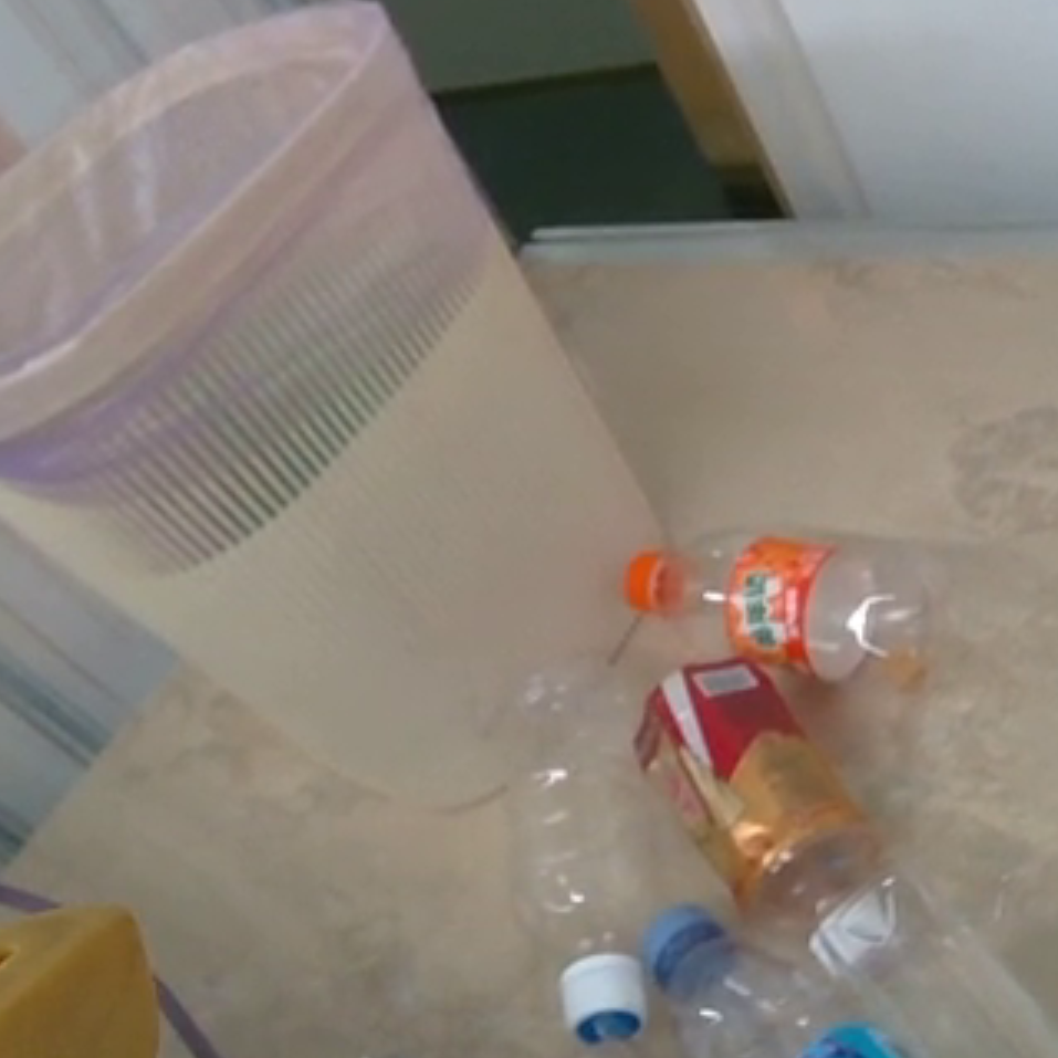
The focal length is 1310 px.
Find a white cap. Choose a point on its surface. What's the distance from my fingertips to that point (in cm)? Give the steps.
Where the fingertips would meet: at (658, 967), depth ≈ 9.4 cm
White cap: at (601, 986), depth ≈ 47.7 cm
Forward = object depth - fingertip depth = 47.7 - 9.4 = 38.3 cm
Right of the fingertips ≈ -1.8 cm
Down from the fingertips ≈ 14.5 cm
Distance = √(forward² + right² + down²) = √(38.3² + (-1.8)² + 14.5²) = 41.0 cm
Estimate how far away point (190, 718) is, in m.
0.79
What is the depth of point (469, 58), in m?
3.40
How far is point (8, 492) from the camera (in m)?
0.48
